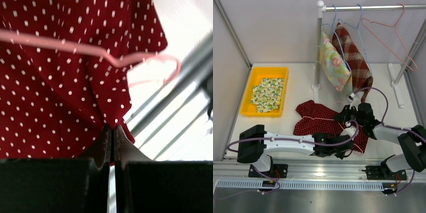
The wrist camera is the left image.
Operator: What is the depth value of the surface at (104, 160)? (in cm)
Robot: I'd say 7.6 cm.
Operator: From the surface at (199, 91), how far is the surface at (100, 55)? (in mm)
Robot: That's roughly 149 mm.
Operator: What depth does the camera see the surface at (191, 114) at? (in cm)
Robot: Roughly 24.4 cm.
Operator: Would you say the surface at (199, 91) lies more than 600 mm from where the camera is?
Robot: No
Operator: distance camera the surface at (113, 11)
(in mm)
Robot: Approximately 195 mm.
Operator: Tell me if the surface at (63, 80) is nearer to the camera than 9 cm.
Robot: No
